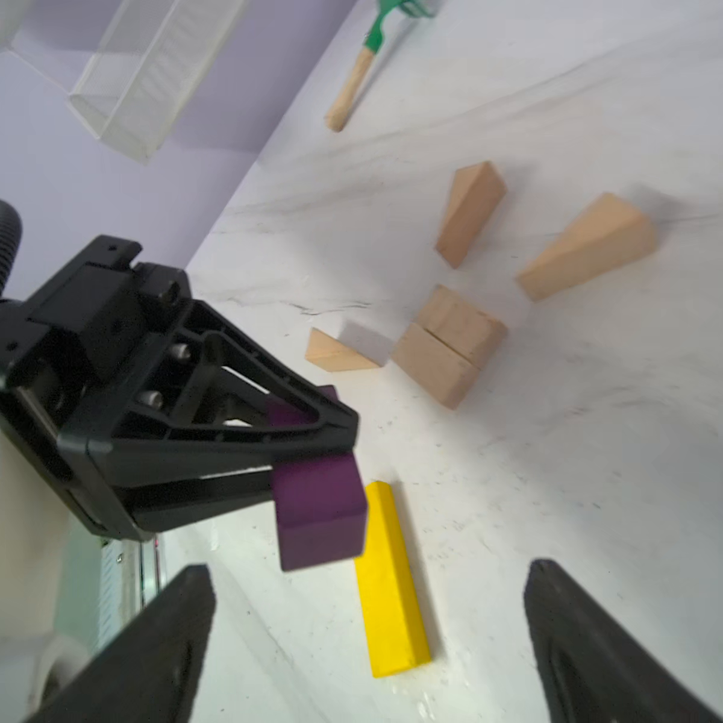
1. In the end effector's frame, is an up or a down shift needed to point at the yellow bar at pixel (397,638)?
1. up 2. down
2
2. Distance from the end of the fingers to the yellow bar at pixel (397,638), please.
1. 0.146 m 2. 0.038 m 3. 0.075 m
1
